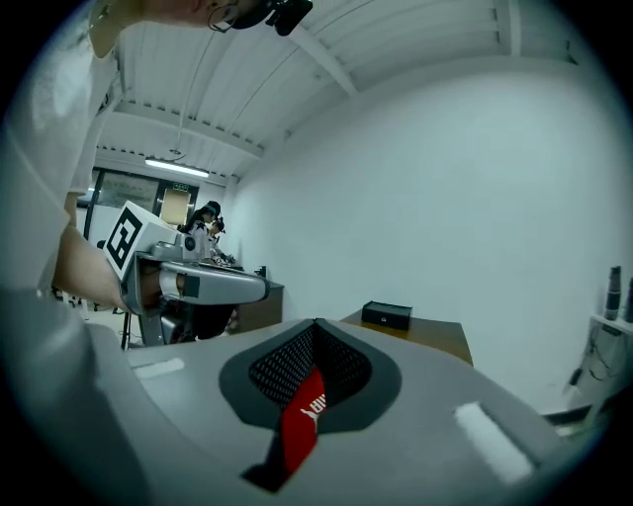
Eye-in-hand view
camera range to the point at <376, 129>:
96.1 cm
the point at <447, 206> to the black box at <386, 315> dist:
68.9 cm
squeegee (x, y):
Squeegee not found
